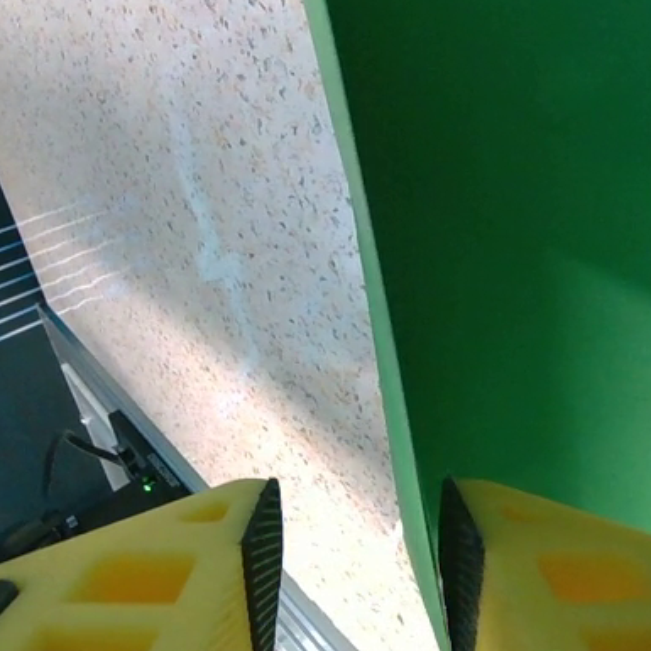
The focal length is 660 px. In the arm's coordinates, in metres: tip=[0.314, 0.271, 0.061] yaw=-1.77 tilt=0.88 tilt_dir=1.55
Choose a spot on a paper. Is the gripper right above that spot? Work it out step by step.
Paper: at (602, 190)
Spot straight below the gripper: (571, 353)
Error right in the image: about -0.001 m
Error up in the image: about 0.032 m
Image right, in the arm's axes = (cos(yaw), sin(yaw)) = (cos(-1.77), sin(-1.77)) = (-0.198, -0.980)
Image up, in the arm's axes = (-sin(yaw), cos(yaw)) = (0.980, -0.198)
Move = error right * image right + error up * image up = -0.001 * (-0.198, -0.980) + 0.032 * (0.980, -0.198) = (0.032, -0.005) m
New position = tip + move = (0.314, 0.271) + (0.032, -0.005) = (0.346, 0.266) m
Distance to move = sqrt(0.032^2 + (-0.005)^2) = 0.032 m
Lined up (within 0.02 m)? 0.032 >= 0.02, so no
